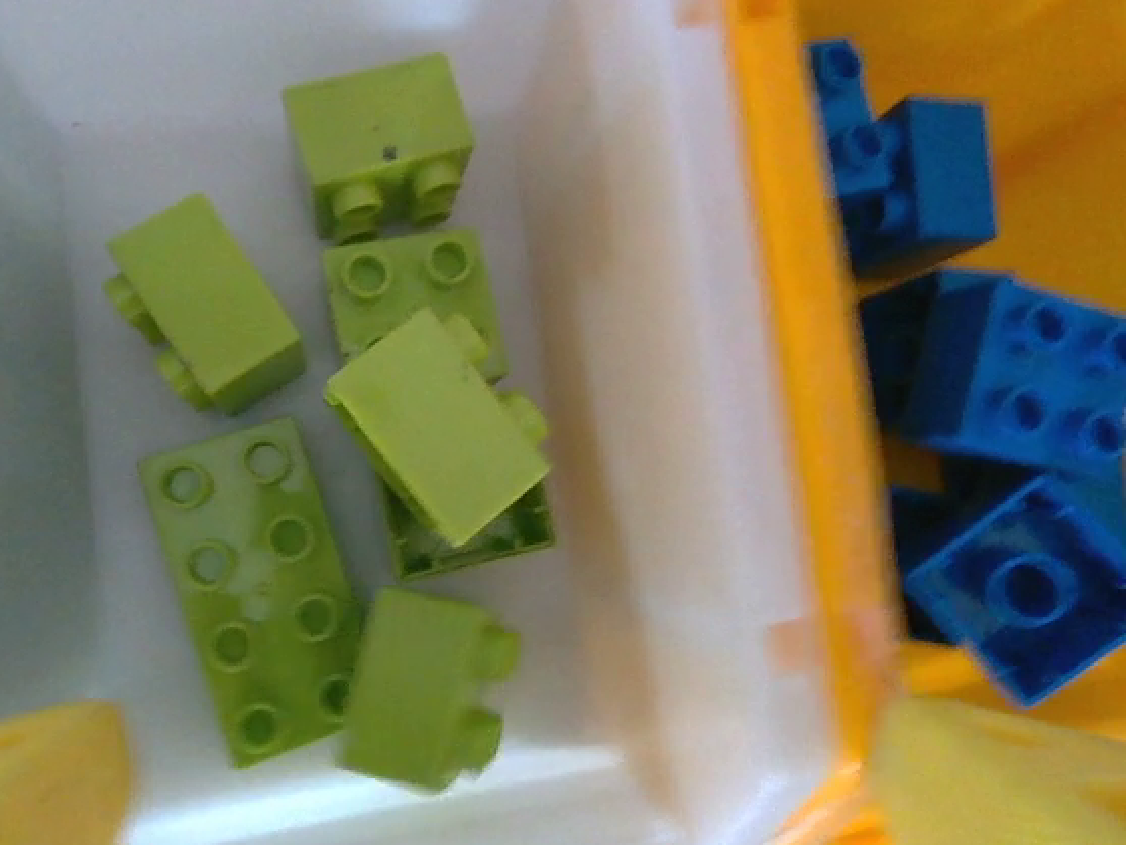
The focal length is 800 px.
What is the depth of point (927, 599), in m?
0.16
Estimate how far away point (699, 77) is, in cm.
11.2
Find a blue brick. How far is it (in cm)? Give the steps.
Pixel: (1036, 585)
Edge pixels: (971, 516), (1093, 662)
Apparent size = sqrt((1093 - 971)^2 + (662 - 516)^2) = 190 px
Physical size ≈ 3.3 cm
Depth = focal length * physical size / apparent size = 800 * 3.3 / 190 = 13.9 cm
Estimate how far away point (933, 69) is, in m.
0.18
